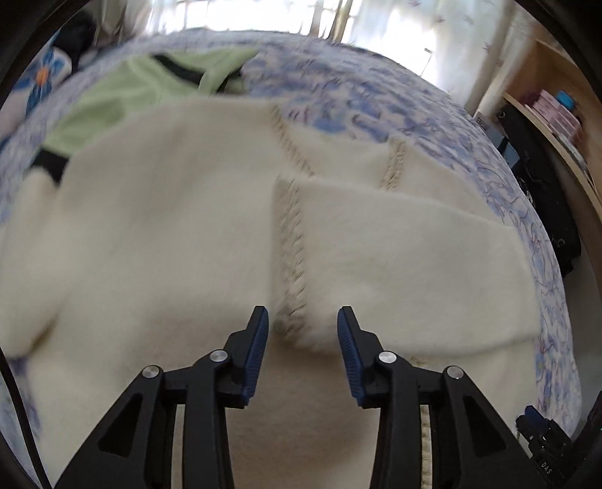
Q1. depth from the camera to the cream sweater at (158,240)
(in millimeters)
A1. 138 mm

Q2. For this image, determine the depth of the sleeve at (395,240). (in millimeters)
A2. 169 mm

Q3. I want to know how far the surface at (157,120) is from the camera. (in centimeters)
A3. 15 cm

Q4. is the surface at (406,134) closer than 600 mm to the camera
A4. yes

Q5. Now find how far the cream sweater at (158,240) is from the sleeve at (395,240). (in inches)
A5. 7 in

